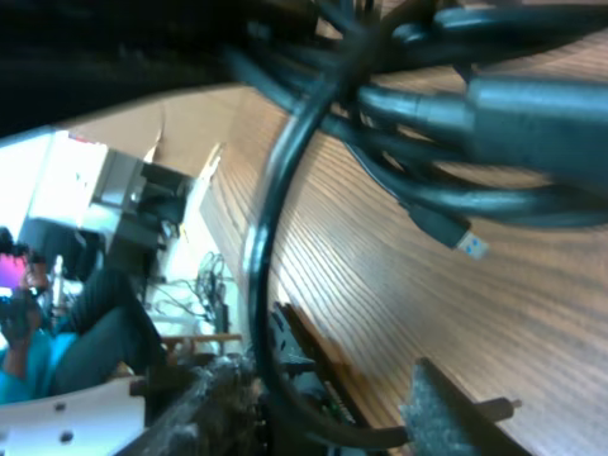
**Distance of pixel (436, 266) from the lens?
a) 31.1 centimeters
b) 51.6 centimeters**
a

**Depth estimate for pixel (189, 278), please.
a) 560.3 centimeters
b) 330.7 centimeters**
b

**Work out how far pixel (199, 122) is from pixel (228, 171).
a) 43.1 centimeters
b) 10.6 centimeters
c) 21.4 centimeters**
b

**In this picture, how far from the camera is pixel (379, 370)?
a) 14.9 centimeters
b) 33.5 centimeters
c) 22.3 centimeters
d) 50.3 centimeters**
b

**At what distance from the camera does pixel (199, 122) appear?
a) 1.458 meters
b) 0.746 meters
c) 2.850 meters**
b

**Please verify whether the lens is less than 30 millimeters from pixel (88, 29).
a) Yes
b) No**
b

